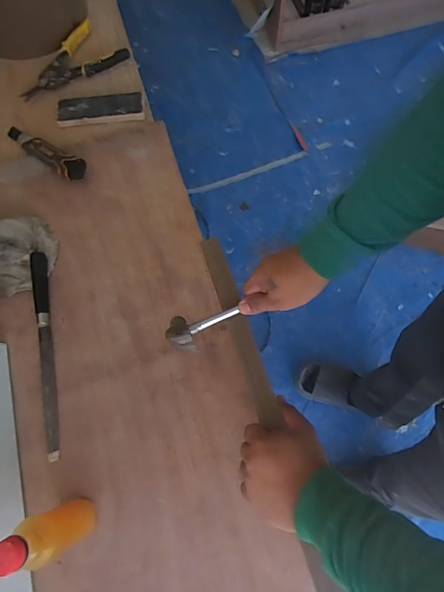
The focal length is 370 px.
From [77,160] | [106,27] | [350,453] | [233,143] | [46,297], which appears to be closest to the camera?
[46,297]

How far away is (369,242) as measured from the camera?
379 millimetres

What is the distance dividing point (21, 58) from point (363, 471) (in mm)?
1321

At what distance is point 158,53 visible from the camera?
1693 mm

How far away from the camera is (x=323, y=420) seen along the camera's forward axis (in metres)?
1.113

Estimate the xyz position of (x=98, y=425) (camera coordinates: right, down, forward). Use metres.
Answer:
(-0.184, 0.192, 0.555)

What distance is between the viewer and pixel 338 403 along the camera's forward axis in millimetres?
1122

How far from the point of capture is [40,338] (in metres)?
0.595

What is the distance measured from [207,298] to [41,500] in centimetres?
36.9

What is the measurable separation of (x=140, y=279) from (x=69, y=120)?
0.393 meters

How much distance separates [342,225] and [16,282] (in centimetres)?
53.4

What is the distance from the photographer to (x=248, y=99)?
1554 millimetres

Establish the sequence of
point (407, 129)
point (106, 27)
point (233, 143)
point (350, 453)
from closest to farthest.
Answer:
point (407, 129) < point (106, 27) < point (350, 453) < point (233, 143)

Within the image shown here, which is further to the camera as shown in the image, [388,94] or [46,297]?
[388,94]

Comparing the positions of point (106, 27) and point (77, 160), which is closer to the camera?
point (77, 160)

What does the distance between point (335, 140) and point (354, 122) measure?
0.115m

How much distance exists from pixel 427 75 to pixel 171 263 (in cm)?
153.4

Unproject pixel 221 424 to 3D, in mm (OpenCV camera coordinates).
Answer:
(-1, 188, 547)

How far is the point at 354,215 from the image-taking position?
366 millimetres

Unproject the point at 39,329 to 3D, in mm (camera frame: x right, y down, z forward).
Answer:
(-292, 54, 598)

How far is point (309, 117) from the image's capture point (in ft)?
4.968

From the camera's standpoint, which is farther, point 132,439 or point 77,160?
point 77,160

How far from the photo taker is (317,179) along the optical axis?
1.409 meters
